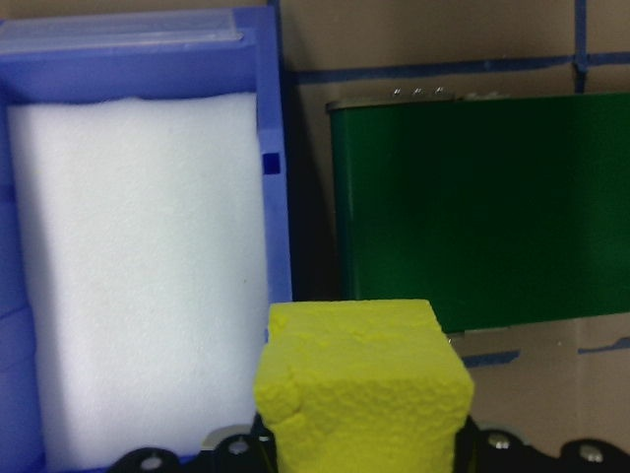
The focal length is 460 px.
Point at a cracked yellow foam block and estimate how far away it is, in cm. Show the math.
Position in the image: (364, 386)
Edge pixels: (254, 386), (472, 386)
Span in the image = 472 − 254 = 218 px
True span ≈ 5.8 cm
Depth = focal length × true span ÷ span in the image = 460 × 5.8 ÷ 218 = 12.2 cm
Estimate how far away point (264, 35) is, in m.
0.27
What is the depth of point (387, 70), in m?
0.35
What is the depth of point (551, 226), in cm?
30.8
